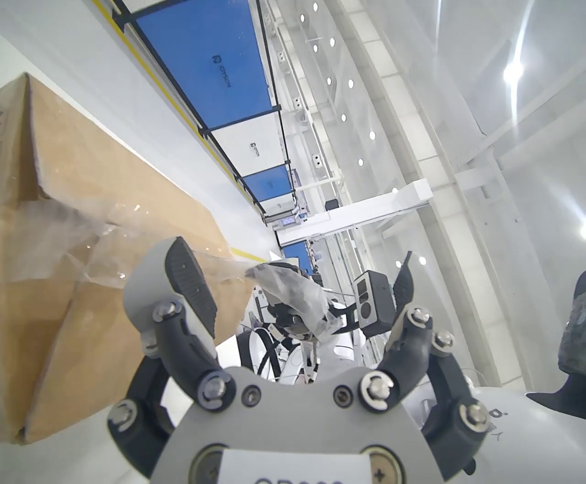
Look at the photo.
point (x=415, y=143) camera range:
16.3 feet
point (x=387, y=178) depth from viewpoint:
20.0 feet
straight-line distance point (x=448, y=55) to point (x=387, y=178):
9.5 feet
